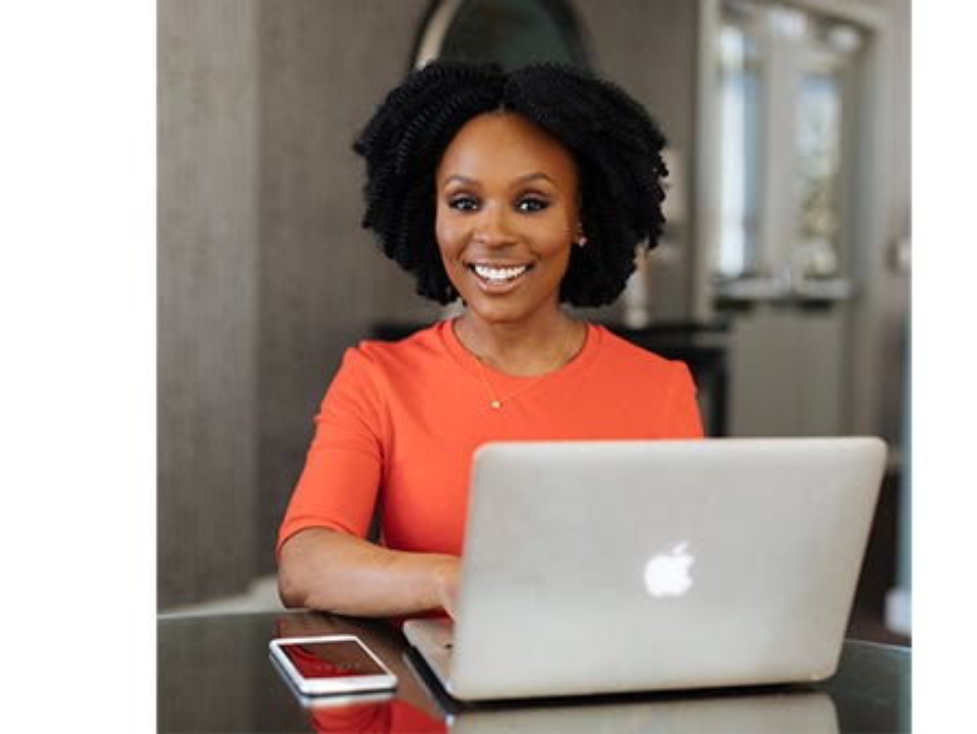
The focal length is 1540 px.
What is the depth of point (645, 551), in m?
1.021
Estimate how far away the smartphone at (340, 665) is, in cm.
114.6
